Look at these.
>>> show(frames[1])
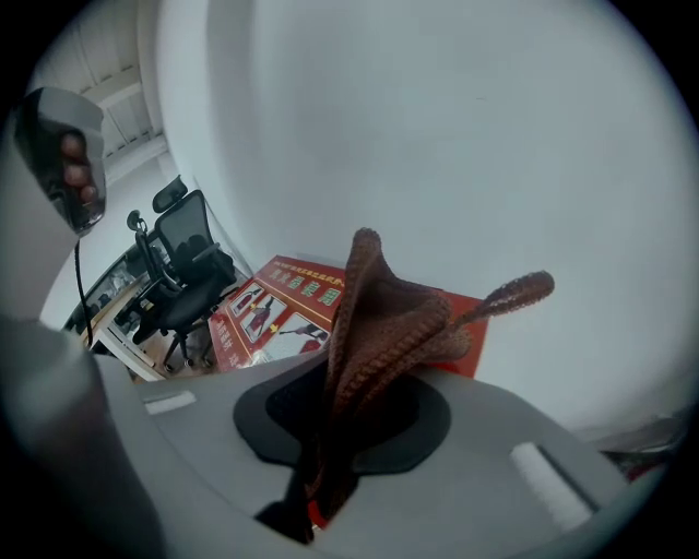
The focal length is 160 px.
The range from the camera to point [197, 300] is 0.648 m.
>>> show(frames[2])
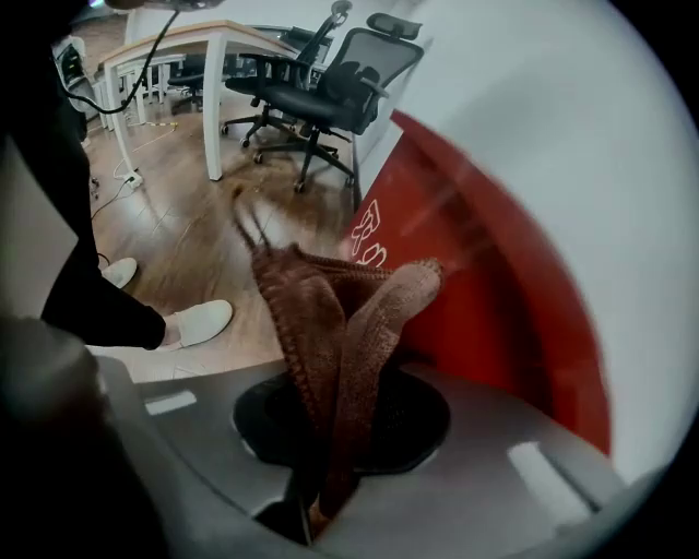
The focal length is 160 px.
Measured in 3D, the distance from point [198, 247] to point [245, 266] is 0.183 m.
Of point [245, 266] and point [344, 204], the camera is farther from point [344, 204].
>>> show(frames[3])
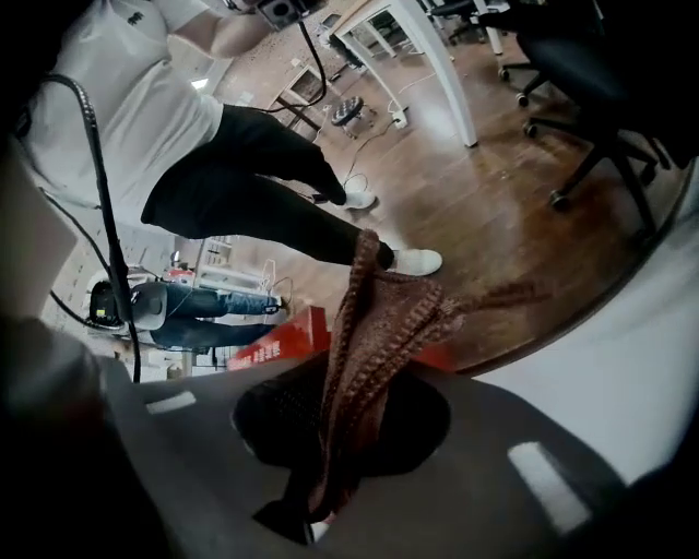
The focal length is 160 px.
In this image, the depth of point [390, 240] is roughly 0.675 m.
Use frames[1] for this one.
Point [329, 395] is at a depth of 0.077 m.
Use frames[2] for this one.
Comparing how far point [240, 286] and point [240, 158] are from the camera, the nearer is point [240, 286].
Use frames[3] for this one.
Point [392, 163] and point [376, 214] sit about 0.299 m from each other.
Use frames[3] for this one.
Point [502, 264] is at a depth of 0.387 m.
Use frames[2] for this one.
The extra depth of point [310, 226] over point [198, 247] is 0.240 m.
